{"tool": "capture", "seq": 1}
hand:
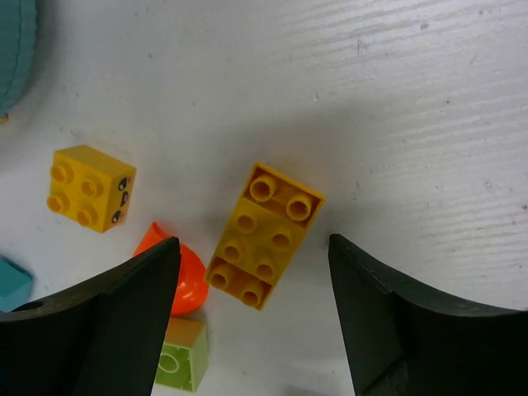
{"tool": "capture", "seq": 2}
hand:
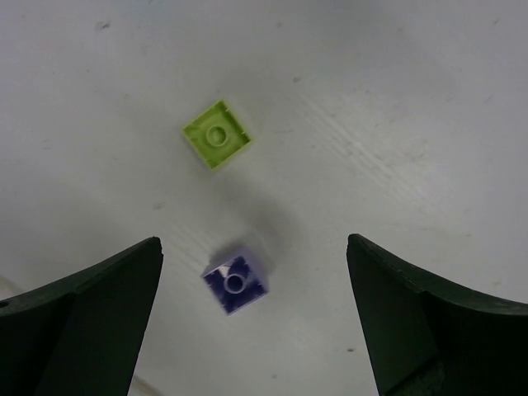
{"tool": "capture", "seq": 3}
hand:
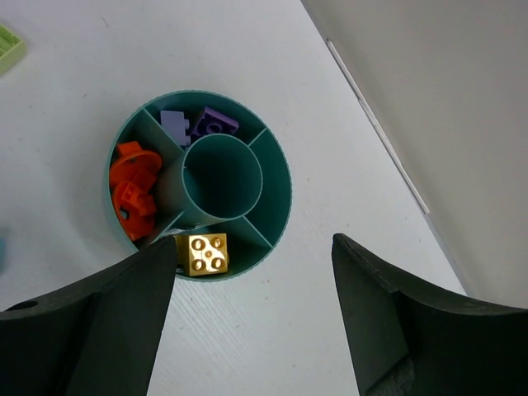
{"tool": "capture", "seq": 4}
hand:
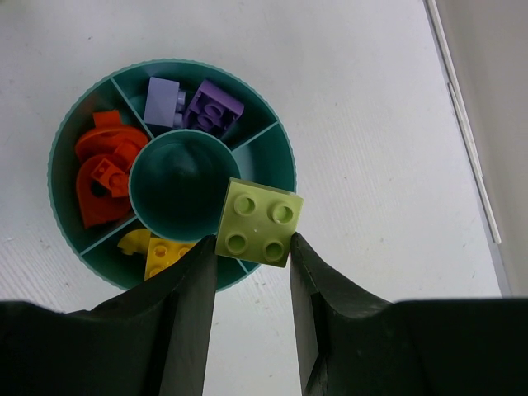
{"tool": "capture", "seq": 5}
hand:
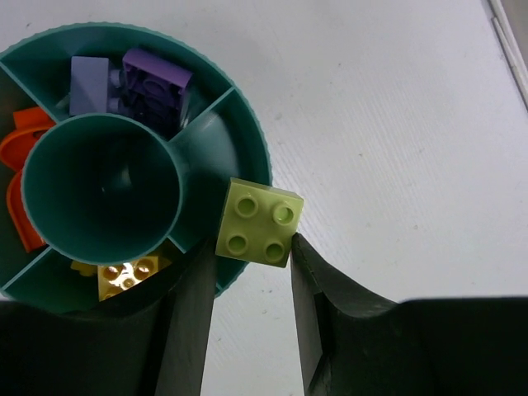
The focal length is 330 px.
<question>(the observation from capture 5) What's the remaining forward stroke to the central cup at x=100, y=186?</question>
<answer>Around 57mm to go.</answer>
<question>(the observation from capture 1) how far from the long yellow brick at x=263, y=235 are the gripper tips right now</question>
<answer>approx 14mm</answer>
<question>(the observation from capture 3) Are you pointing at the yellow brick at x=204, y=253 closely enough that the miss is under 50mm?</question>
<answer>Nope</answer>
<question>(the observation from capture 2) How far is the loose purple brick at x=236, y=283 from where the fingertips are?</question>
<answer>Distance is 68mm.</answer>
